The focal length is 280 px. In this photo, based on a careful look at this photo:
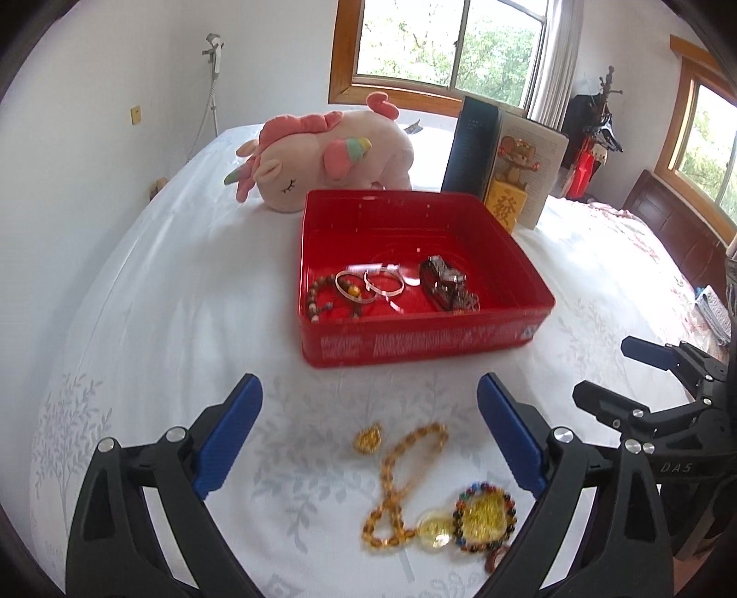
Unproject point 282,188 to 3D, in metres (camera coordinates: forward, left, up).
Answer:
(0.379, 0.129, 0.168)

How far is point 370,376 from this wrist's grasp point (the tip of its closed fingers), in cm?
12.6

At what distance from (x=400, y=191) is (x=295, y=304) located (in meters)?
0.214

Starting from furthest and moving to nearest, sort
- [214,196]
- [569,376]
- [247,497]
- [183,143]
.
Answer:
[183,143] → [214,196] → [569,376] → [247,497]

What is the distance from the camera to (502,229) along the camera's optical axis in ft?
1.085

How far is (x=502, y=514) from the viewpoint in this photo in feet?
0.531

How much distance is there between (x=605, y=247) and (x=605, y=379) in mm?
433

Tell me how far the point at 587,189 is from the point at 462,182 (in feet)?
8.527

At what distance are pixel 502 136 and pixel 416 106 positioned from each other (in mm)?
1519

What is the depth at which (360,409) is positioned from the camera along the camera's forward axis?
0.753 feet

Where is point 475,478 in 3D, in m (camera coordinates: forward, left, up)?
(0.189, -0.086, -0.145)

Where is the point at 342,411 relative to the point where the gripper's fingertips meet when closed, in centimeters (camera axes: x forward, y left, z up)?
(9.6, 2.3, -5.7)

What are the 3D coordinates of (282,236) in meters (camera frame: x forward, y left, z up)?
(0.385, 0.126, 0.095)

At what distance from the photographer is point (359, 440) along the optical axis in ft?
0.680

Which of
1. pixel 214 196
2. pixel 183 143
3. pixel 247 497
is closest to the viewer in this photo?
pixel 247 497

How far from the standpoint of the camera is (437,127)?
1.639 metres

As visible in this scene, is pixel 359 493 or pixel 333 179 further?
pixel 333 179

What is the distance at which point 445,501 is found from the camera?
0.176 m

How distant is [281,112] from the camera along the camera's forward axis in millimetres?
1391

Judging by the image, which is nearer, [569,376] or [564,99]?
[569,376]

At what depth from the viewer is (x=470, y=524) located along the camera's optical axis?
158 millimetres

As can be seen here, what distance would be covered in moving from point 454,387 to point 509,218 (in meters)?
0.343

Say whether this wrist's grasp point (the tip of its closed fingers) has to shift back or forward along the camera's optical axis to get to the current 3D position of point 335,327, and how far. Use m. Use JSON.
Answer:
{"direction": "forward", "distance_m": 0.080}

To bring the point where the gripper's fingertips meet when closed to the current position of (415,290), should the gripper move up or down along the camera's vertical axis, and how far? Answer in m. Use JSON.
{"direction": "up", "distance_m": 0.049}

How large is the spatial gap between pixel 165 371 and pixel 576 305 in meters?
0.535

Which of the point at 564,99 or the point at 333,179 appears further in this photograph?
the point at 564,99

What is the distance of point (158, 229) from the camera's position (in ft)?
1.280
